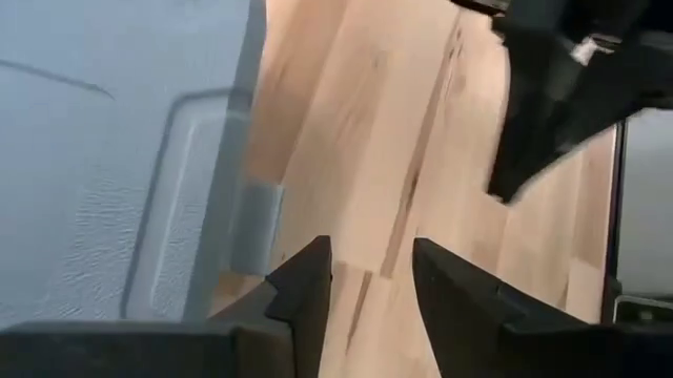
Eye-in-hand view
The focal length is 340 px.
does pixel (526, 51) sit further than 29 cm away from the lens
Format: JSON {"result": false}
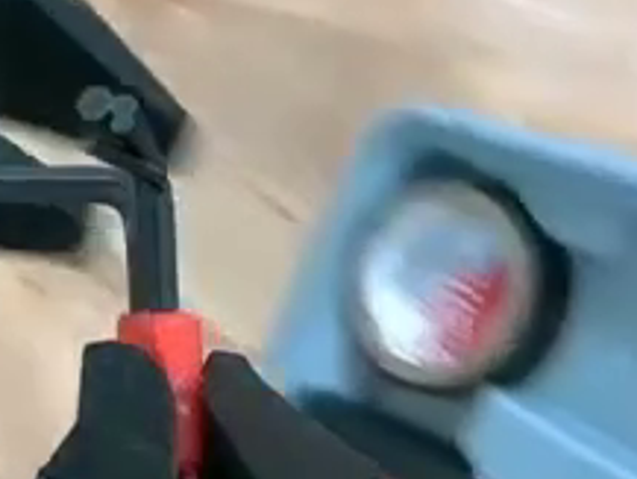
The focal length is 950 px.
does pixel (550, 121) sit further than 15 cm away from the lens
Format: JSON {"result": true}
